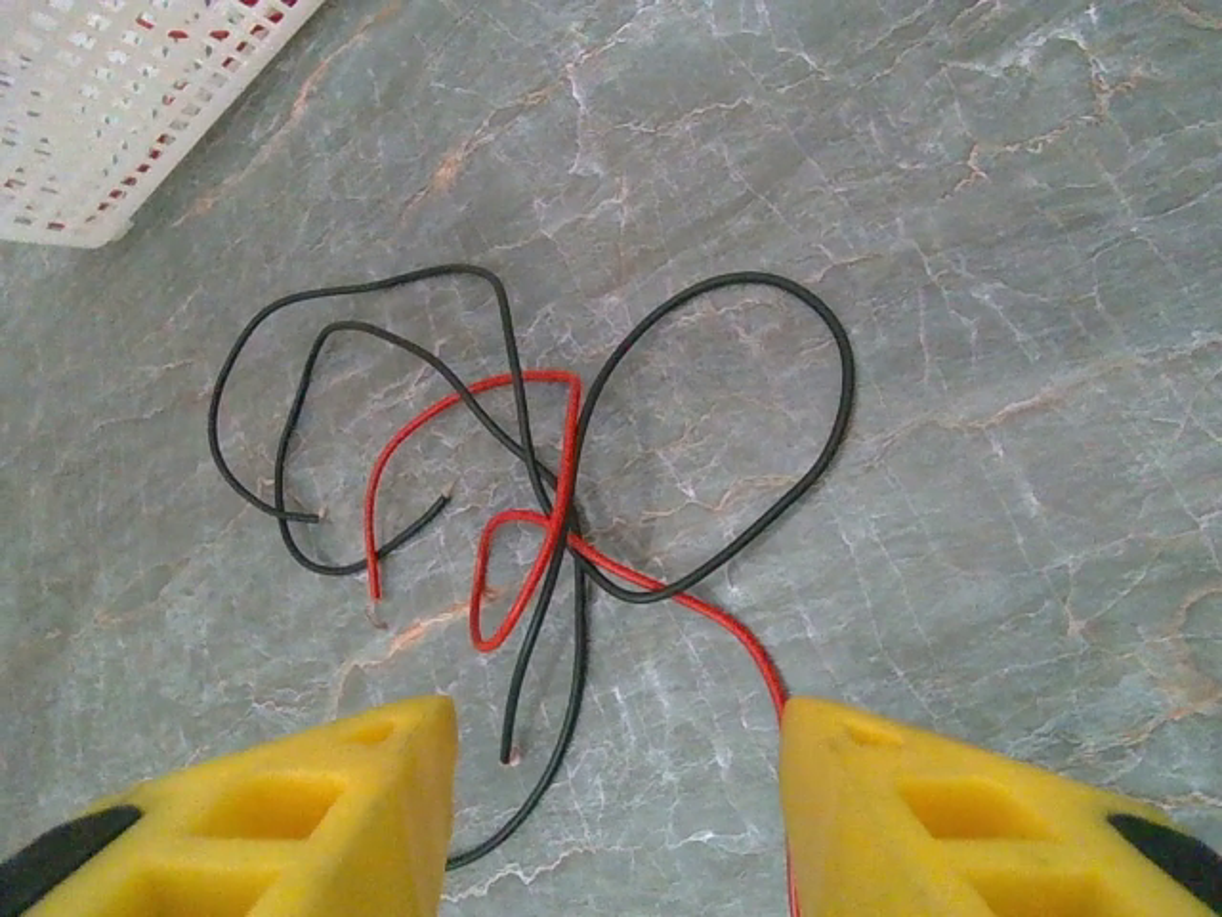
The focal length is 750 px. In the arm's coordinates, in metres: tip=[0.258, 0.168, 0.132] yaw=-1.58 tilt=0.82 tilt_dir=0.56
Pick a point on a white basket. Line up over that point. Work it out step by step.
White basket: pixel (111, 85)
Going straight down, the gripper lands at: (847, 669)
Offset right in the image ≈ -0.278 m
Offset up in the image ≈ 0.237 m
Image right, in the arm's axes = (cos(yaw), sin(yaw)) = (cos(-1.58), sin(-1.58)) = (-0.009, -1.000)
Image up, in the arm's axes = (-sin(yaw), cos(yaw)) = (1.000, -0.009)
Move = offset right × image right + offset up × image up = -0.278 × (-0.009, -1.000) + 0.237 × (1.000, -0.009) = (0.240, 0.276) m
New position = tip + move = (0.258, 0.168) + (0.240, 0.276) = (0.498, 0.444) m
Length of the move = √(0.240² + 0.276²) = 0.366 m
Already lined up (within 0.02 m)? 0.366 ≥ 0.02, so no
